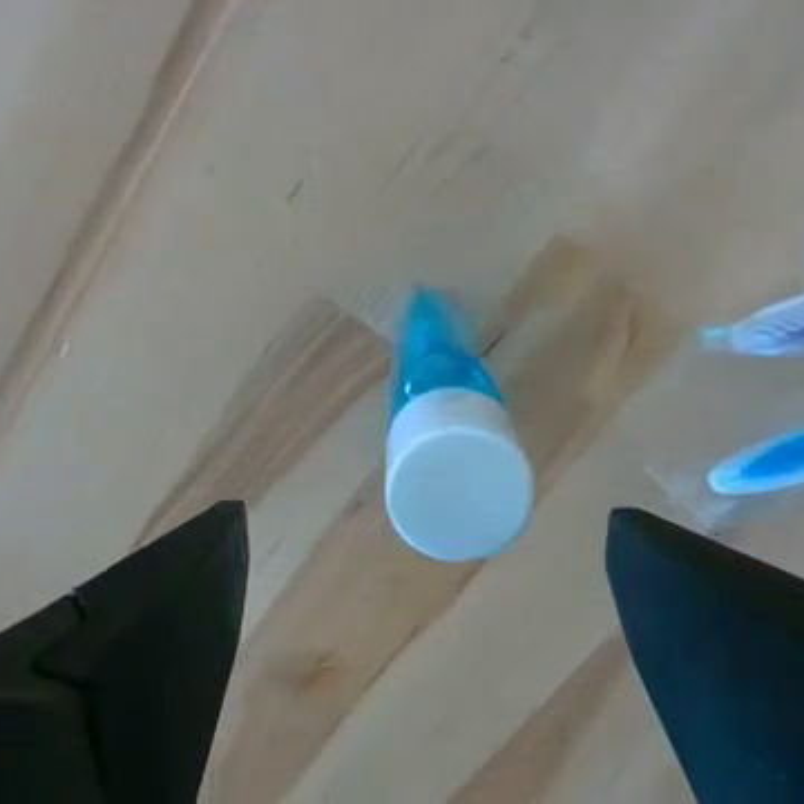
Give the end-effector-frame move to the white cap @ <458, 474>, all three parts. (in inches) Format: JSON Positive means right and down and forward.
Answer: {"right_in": 0.2, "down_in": -0.4, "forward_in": 0.0}
